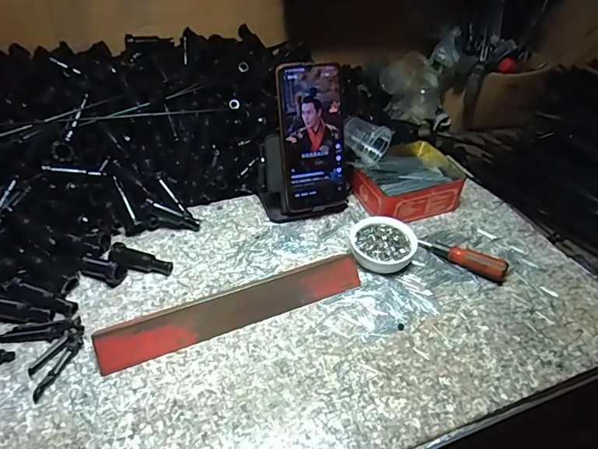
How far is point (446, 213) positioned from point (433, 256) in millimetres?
91

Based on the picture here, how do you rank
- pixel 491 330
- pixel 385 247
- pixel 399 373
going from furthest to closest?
1. pixel 385 247
2. pixel 491 330
3. pixel 399 373

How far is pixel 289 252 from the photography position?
0.51 meters

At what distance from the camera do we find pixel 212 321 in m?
0.42

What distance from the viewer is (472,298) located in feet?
1.55

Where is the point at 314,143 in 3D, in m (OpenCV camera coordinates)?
(0.019, -0.096, 0.524)

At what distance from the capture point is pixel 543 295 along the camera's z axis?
476mm

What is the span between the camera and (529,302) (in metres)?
0.47

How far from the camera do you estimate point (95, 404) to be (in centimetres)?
36.8

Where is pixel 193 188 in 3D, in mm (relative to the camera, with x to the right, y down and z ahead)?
(-134, -46, 566)

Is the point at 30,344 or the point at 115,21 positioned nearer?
the point at 30,344

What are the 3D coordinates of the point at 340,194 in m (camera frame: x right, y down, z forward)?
(0.052, -0.037, 0.553)

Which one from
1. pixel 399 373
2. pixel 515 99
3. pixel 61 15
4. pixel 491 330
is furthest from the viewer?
pixel 515 99

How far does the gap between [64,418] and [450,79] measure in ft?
2.33

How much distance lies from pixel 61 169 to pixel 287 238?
0.27 metres

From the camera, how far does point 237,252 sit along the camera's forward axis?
51.0cm

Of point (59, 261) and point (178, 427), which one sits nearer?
point (178, 427)

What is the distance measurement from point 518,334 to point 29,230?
19.94 inches

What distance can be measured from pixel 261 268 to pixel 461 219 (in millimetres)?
268

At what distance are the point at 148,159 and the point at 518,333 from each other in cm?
45.4

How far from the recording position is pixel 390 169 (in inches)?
23.20

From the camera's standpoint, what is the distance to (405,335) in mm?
430

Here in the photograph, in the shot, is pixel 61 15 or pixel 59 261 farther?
pixel 61 15
